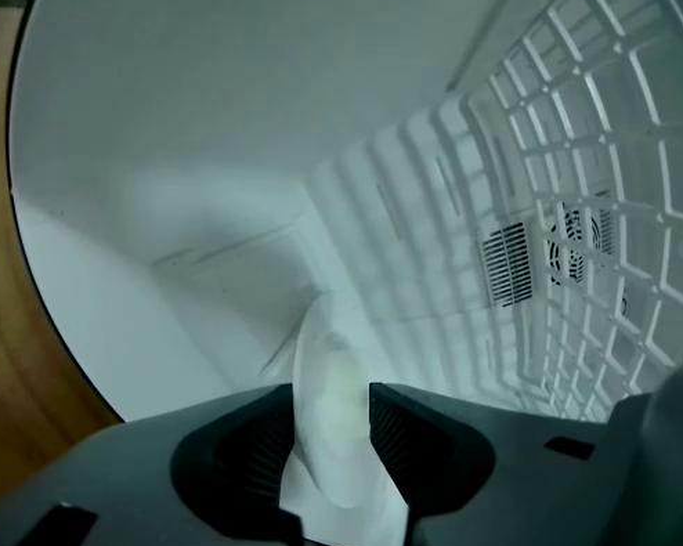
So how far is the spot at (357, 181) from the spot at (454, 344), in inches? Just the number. 9.2
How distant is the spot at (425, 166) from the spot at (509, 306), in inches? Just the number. 7.4
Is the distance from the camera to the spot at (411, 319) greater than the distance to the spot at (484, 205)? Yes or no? Yes
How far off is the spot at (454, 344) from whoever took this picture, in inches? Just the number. 9.8
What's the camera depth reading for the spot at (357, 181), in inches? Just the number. 8.1
